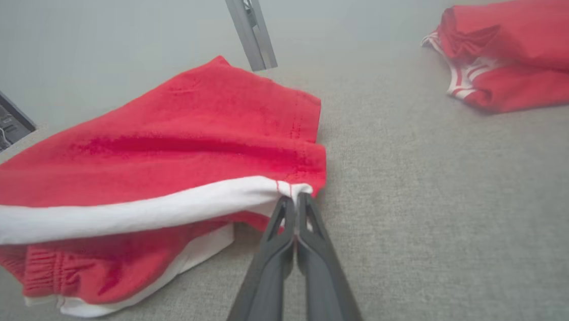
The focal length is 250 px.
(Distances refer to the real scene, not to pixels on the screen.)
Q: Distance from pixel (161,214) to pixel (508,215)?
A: Estimated: 167mm.
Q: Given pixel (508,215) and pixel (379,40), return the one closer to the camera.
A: Going with pixel (508,215).
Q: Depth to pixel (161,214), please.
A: Roughly 118mm.
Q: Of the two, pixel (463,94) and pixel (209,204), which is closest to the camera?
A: Pixel (209,204), by the look of it.
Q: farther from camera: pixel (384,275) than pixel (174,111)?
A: no
